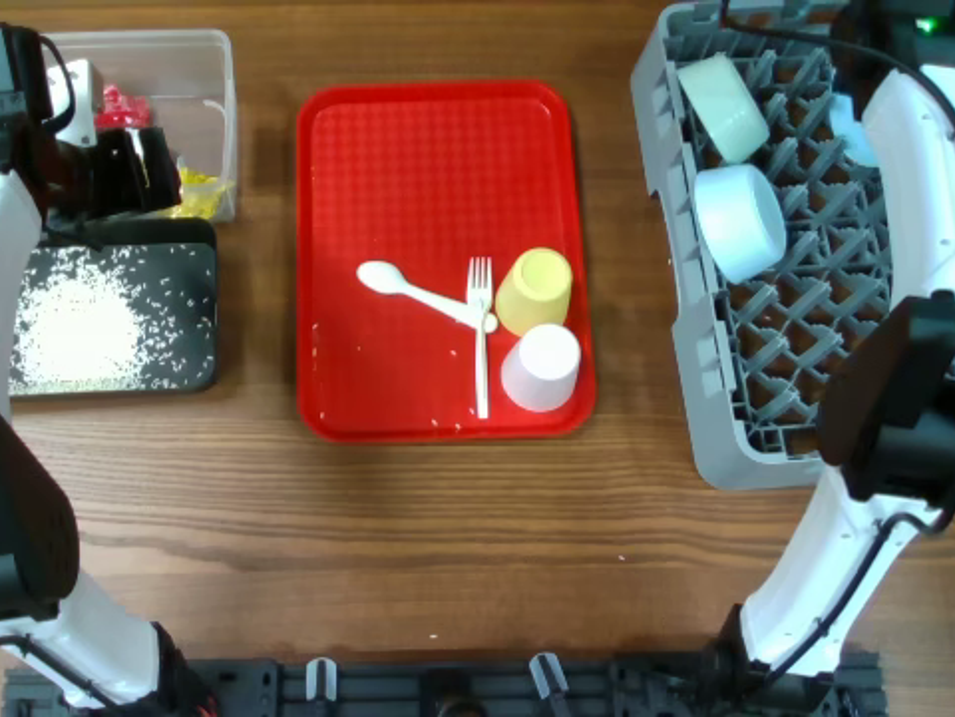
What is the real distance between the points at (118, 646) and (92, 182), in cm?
34.6
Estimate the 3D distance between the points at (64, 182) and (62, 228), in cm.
13.6
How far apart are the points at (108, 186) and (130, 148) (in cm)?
3.5
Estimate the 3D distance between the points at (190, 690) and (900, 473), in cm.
54.0
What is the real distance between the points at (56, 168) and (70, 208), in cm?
8.3
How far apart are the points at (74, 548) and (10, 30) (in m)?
0.363
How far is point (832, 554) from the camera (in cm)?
59.0
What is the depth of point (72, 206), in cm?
68.8
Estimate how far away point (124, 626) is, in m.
0.647
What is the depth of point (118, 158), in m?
0.735
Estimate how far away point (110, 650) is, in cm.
61.3
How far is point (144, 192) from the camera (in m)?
0.738
